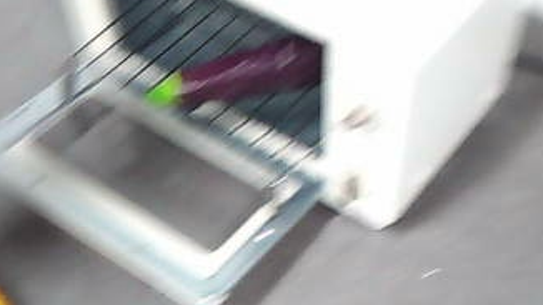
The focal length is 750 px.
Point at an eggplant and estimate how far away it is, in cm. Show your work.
Pixel: (283, 65)
Endpoints: (230, 53), (239, 99)
Span in pixels = √((239 - 230)² + (99 - 53)²) = 47 px
Actual span ≈ 3.9 cm
Depth = focal length × actual span / span in pixels = 750 × 3.9 / 47 = 62.2 cm
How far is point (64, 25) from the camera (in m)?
0.844
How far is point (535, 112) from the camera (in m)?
0.781
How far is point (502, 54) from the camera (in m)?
0.682
